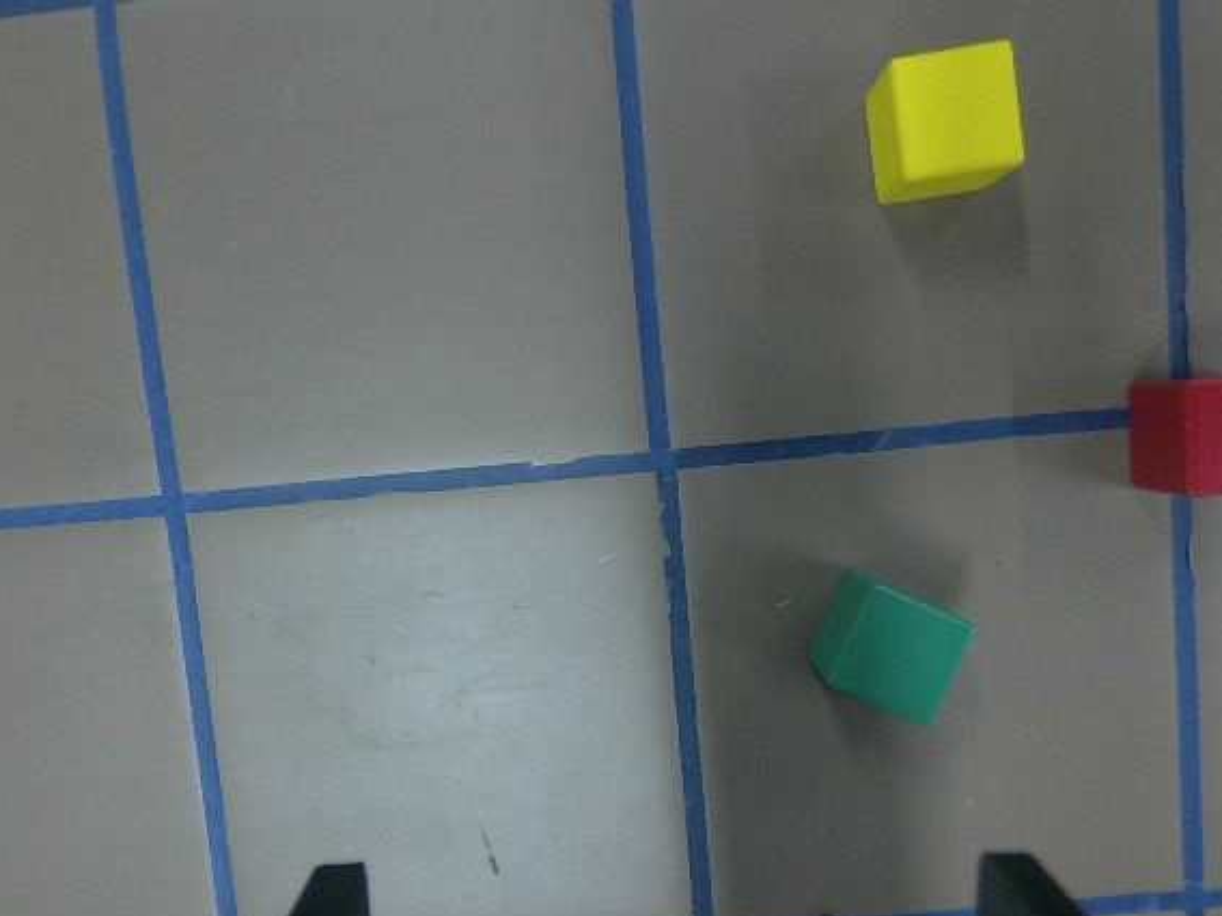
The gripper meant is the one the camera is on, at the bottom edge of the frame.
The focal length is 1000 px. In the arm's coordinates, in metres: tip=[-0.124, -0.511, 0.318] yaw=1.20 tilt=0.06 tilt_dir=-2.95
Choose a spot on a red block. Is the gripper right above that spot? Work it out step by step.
Red block: at (1197, 432)
Where the gripper would land: (640, 597)
Error right in the picture: about 0.233 m
Error up in the picture: about 0.074 m
Picture right, in the arm's axes = (cos(yaw), sin(yaw)) = (cos(1.20), sin(1.20)) = (0.362, 0.932)
Picture up, in the arm's axes = (-sin(yaw), cos(yaw)) = (-0.932, 0.362)
Move = error right * picture right + error up * picture up = 0.233 * (0.362, 0.932) + 0.074 * (-0.932, 0.362) = (0.015, 0.244) m
New position = tip + move = (-0.124, -0.511) + (0.015, 0.244) = (-0.109, -0.267) m
Distance to move = sqrt(0.015^2 + 0.244^2) = 0.244 m
Lined up (within 0.02 m)? 0.244 >= 0.02, so no
